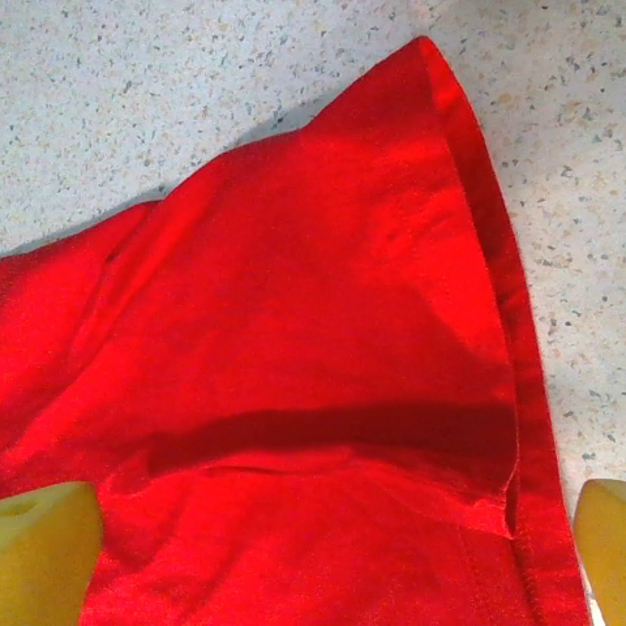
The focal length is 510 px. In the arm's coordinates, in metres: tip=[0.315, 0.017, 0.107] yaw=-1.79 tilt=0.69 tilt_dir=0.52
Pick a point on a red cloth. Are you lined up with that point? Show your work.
Red cloth: pixel (282, 357)
Going straight down, the gripper lands at: (461, 429)
Offset right in the picture ≈ -0.072 m
Offset up in the picture ≈ 0.022 m
Picture right, in the arm's axes = (cos(yaw), sin(yaw)) = (cos(-1.79), sin(-1.79)) = (-0.217, -0.976)
Picture up, in the arm's axes = (-sin(yaw), cos(yaw)) = (0.976, -0.217)
Move = offset right × picture right + offset up × picture up = -0.072 × (-0.217, -0.976) + 0.022 × (0.976, -0.217) = (0.037, 0.065) m
Goal = tip + move = (0.315, 0.017) + (0.037, 0.065) = (0.352, 0.082) m
Distance to move = √(0.037² + 0.065²) = 0.075 m
Lined up (within 0.02 m)? 0.075 ≥ 0.02, so no
